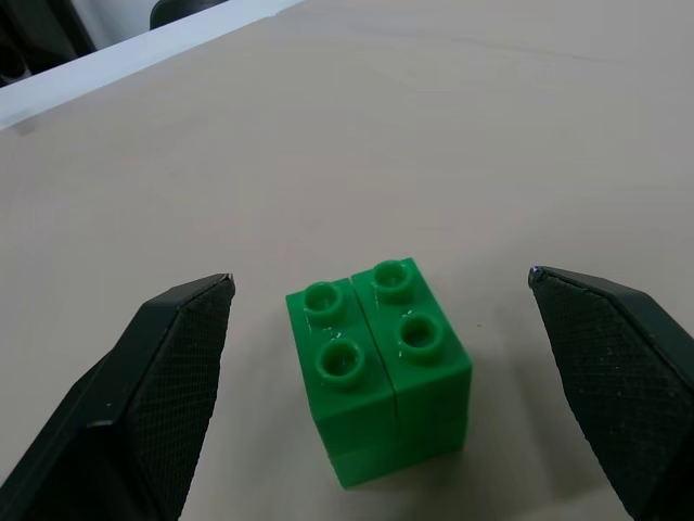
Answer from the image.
| real distance the spot at pixel (338, 323) to the green cube at (378, 370) | 1.5 cm |
| the green cube at (378, 370) range from camera | 8.7 cm |
| more remote of the spot at pixel (397, 389) and the spot at pixel (684, 436) | the spot at pixel (397, 389) |
| camera depth of the spot at pixel (338, 323) | 9.7 cm |
| range to the spot at pixel (535, 429) | 10.2 cm |
| camera proximity the spot at pixel (488, 417) vs the spot at pixel (151, 332) | the spot at pixel (151, 332) |
| d(the spot at pixel (535, 429), the spot at pixel (151, 332)) | 8.9 cm |
